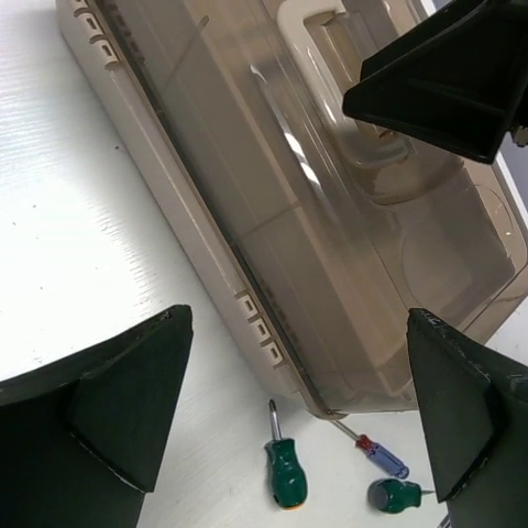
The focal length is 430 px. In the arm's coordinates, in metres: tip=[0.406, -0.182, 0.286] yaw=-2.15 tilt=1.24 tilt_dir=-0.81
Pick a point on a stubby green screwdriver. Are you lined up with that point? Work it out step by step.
Stubby green screwdriver: at (285, 479)
Going straight down, the gripper lands at: (136, 361)
Offset right in the image ≈ 0.136 m
Offset up in the image ≈ -0.101 m
Image right, in the arm's axes = (cos(yaw), sin(yaw)) = (cos(-2.15), sin(-2.15)) = (-0.547, -0.837)
Image up, in the arm's axes = (-sin(yaw), cos(yaw)) = (0.837, -0.547)
Move = offset right × image right + offset up × image up = 0.136 × (-0.547, -0.837) + (-0.101) × (0.837, -0.547) = (-0.159, -0.059) m
New position = tip + move = (0.406, -0.182) + (-0.159, -0.059) = (0.247, -0.241) m
Length of the move = √((-0.159)² + (-0.059)²) = 0.170 m
Lined up (within 0.02 m)? 0.170 ≥ 0.02, so no
